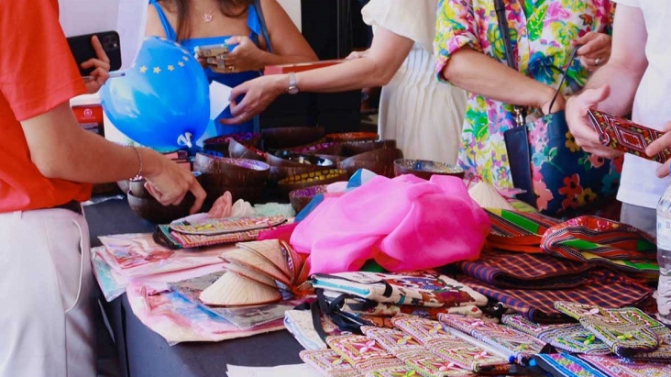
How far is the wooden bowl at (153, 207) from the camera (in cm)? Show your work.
Edges: (117, 184), (191, 206)
Actual size ≈ 15.1 cm
Apparent size = sqrt((191 - 117)^2 + (206 - 184)^2) = 77 px
Focal length ≈ 980 px
Distance from the camera = focal length * actual size / apparent size = 980 * 15.1 / 77 = 192.2 cm
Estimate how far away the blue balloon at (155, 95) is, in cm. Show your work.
Edges: (157, 36), (157, 151)
Actual size ≈ 26.7 cm
Apparent size = 151 - 36 = 115 px
Distance from the camera = focal length * actual size / apparent size = 980 * 26.7 / 115 = 227.5 cm
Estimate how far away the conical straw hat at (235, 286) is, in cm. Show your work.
Edges: (200, 293), (281, 293)
Actual size ≈ 11.2 cm
Apparent size = 281 - 200 = 81 px
Distance from the camera = focal length * actual size / apparent size = 980 * 11.2 / 81 = 135.5 cm
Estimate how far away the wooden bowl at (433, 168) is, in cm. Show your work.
Edges: (393, 166), (464, 172)
Actual size ≈ 14.3 cm
Apparent size = sqrt((464 - 393)^2 + (172 - 166)^2) = 71 px
Distance from the camera = focal length * actual size / apparent size = 980 * 14.3 / 71 = 197.4 cm
